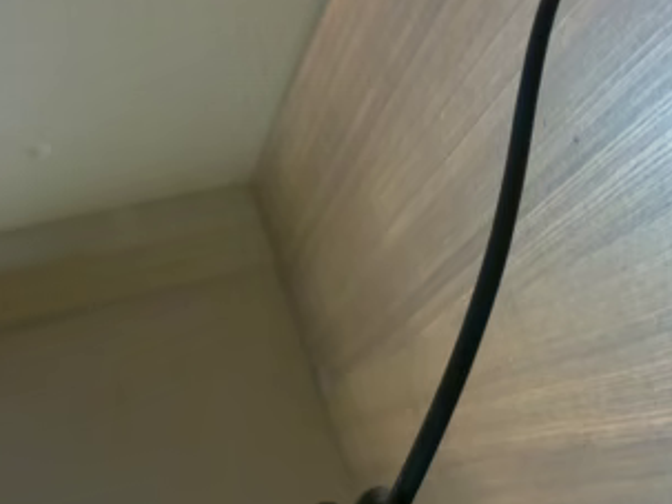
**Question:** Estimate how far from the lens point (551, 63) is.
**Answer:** Looks like 37 centimeters.

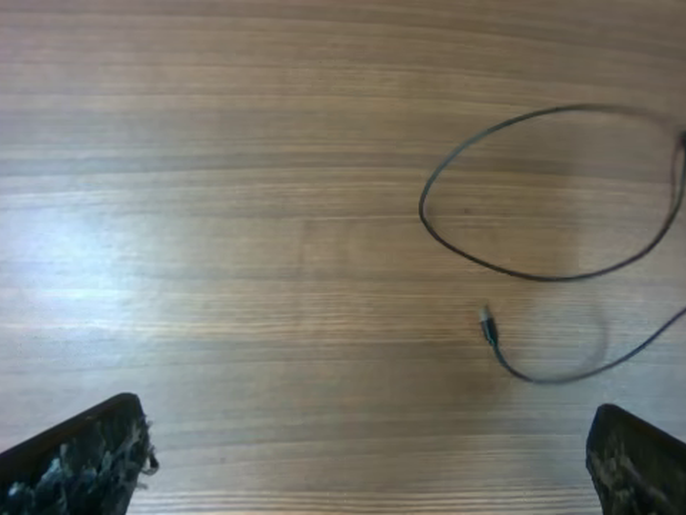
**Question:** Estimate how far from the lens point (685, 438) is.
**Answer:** Looks like 40 centimeters.

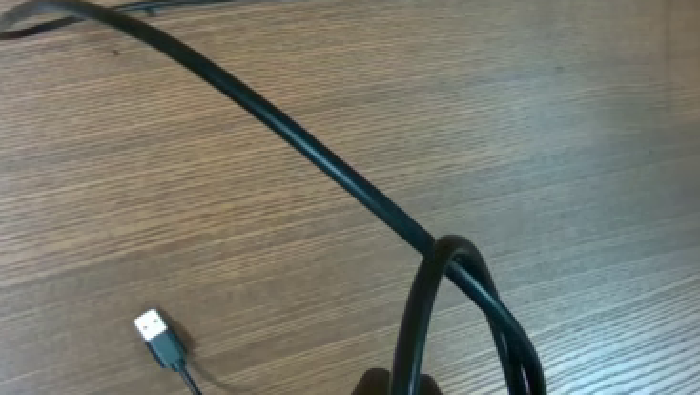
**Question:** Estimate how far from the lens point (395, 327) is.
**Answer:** Looks like 38 centimeters.

